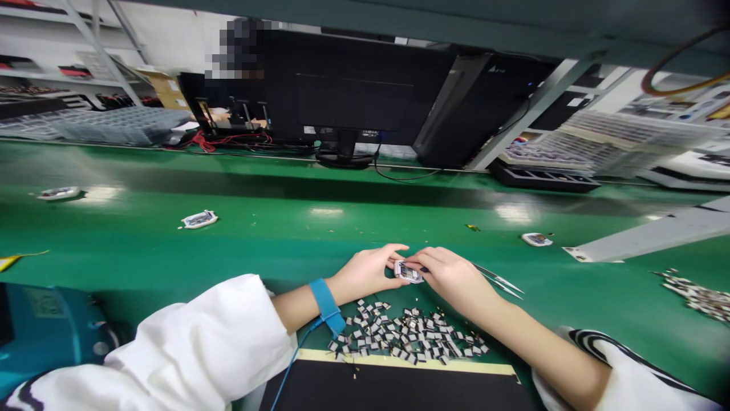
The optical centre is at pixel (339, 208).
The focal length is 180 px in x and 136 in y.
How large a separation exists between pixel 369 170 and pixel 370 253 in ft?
1.471

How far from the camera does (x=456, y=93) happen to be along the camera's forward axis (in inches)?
18.77

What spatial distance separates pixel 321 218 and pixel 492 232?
0.376 meters

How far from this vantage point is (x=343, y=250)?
296mm

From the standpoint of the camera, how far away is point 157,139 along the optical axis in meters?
0.535

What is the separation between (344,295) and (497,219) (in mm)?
486

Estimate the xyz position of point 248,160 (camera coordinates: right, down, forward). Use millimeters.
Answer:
(-299, -210, 582)

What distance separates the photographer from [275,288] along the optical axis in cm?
25.3

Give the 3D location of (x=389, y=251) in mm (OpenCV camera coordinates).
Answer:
(68, 78, 241)

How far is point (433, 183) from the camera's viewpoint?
557mm

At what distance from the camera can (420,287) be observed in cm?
26.1

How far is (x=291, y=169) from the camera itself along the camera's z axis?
2.059ft

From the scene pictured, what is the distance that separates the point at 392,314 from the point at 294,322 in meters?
0.125

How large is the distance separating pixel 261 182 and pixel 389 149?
516mm

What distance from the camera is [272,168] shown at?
627 mm

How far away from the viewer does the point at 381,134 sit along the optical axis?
1.820ft

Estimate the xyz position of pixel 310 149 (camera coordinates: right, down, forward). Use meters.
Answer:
(-0.102, -0.277, 0.623)

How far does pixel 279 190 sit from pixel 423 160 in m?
0.558
